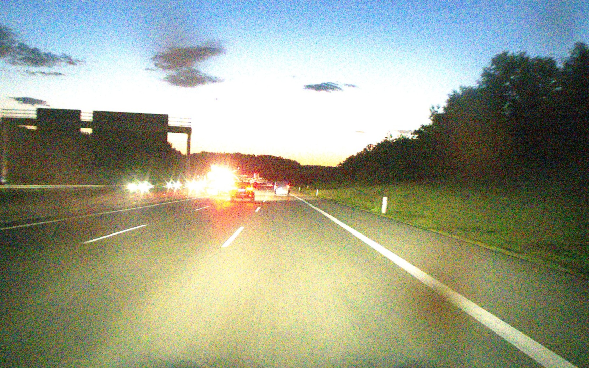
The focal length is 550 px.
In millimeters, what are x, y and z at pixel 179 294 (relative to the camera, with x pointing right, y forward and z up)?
(-1586, 7599, -1453)

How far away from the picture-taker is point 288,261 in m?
11.0

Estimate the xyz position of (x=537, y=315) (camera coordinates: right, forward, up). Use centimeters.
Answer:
(294, 667, -152)

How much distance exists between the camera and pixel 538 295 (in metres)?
7.94

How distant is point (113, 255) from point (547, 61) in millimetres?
73928

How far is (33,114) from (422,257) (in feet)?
206

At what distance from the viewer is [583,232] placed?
16.9 metres

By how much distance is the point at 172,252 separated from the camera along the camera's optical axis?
1202cm

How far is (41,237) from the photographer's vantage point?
14.7 m

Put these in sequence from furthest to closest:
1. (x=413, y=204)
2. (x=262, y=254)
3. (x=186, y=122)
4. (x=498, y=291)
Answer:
(x=186, y=122)
(x=413, y=204)
(x=262, y=254)
(x=498, y=291)

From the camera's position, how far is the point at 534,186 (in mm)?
25199

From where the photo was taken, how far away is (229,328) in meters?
5.84

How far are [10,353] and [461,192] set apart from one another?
96.9 ft

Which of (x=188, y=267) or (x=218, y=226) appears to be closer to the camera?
(x=188, y=267)

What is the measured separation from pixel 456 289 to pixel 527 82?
6402 centimetres

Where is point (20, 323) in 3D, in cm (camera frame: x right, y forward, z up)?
(-293, 590, -143)

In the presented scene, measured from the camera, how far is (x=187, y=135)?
213 feet

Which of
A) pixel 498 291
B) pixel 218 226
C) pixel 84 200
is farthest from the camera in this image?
pixel 84 200

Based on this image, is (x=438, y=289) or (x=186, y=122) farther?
(x=186, y=122)

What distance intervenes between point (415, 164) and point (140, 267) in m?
69.5

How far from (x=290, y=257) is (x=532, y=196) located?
15.5 metres

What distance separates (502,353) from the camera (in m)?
5.11

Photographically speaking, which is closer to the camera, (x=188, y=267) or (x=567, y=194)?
(x=188, y=267)
